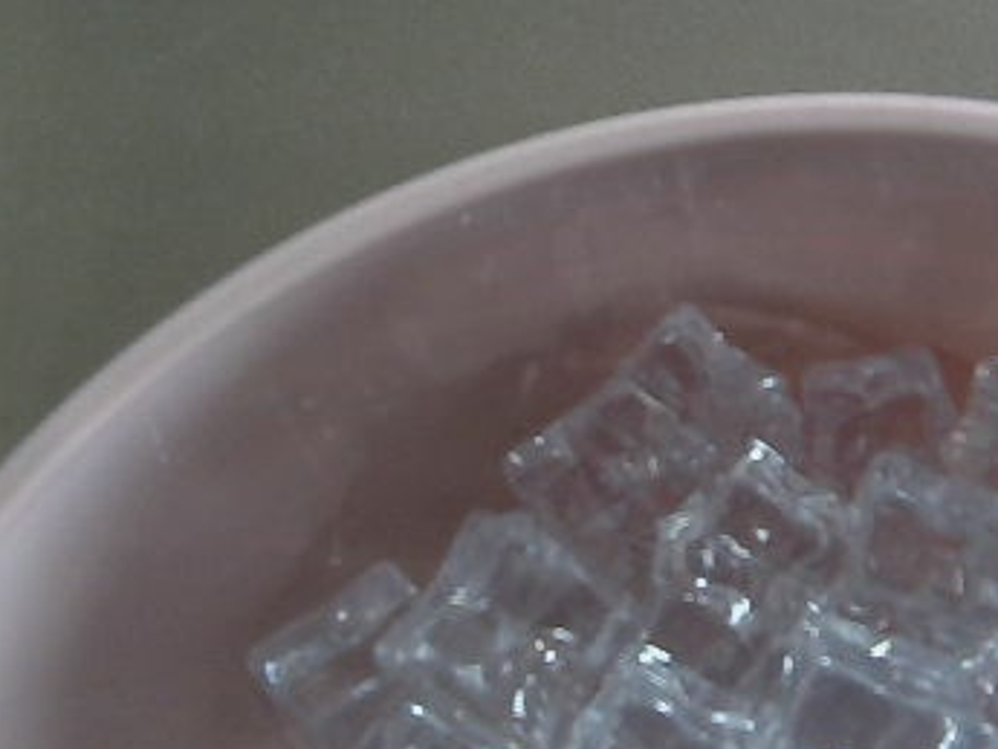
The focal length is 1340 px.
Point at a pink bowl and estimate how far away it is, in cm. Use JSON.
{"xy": [302, 429], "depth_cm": 14.6}
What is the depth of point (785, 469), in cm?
17.4
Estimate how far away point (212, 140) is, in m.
0.217
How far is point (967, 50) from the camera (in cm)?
22.0
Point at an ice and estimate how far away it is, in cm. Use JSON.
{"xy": [313, 663], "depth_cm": 17.9}
